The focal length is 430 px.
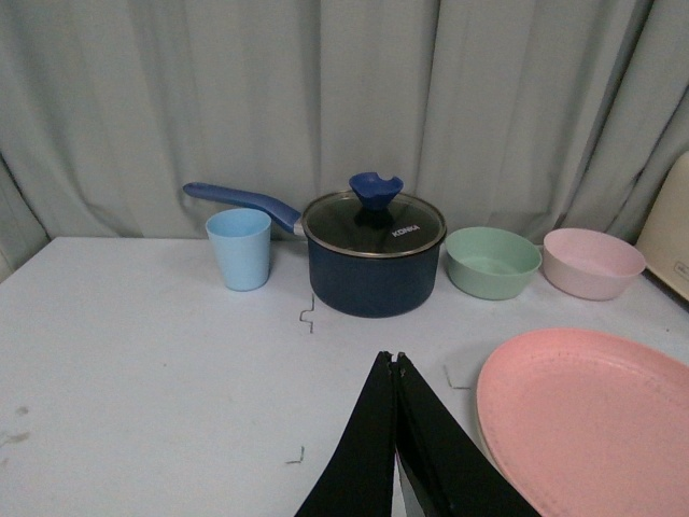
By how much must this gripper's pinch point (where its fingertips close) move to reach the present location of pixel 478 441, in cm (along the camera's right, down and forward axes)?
(10.4, 12.6, 25.6)

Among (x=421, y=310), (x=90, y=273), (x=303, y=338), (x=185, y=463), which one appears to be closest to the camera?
(x=185, y=463)

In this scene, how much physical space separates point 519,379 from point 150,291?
0.437 meters

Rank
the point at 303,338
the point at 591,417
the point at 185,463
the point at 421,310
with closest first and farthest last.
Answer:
the point at 185,463 → the point at 591,417 → the point at 303,338 → the point at 421,310

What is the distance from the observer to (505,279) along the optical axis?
50.3 cm

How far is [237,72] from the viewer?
48.8 cm

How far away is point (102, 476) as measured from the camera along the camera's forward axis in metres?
0.333

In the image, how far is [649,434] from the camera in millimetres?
359

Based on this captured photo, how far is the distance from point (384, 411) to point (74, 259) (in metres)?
0.653

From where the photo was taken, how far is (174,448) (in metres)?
0.355

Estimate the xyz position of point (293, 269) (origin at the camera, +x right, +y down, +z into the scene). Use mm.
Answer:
(-69, 7, 587)

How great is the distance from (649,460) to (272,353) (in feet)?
1.122

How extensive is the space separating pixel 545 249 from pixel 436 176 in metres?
0.173

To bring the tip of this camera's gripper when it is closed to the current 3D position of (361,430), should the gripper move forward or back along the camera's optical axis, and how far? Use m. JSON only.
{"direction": "back", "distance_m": 0.029}

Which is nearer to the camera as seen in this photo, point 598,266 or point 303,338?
point 303,338

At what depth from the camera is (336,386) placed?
0.412 meters

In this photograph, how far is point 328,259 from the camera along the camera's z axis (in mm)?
464

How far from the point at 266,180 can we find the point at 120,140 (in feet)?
0.609

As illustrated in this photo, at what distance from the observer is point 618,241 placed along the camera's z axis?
0.573 meters

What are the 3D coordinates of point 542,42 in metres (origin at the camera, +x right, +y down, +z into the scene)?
(0.221, -0.248, 0.474)

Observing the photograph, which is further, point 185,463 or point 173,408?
point 173,408

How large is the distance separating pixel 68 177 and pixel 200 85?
234 mm

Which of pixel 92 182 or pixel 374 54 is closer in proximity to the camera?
pixel 374 54

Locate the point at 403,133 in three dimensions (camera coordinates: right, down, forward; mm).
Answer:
(73, -161, 526)

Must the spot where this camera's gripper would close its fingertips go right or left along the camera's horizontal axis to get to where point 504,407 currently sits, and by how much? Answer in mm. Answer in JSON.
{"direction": "right", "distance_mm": 132}

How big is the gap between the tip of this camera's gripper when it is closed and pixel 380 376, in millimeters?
14

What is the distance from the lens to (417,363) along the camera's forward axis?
17.22 inches
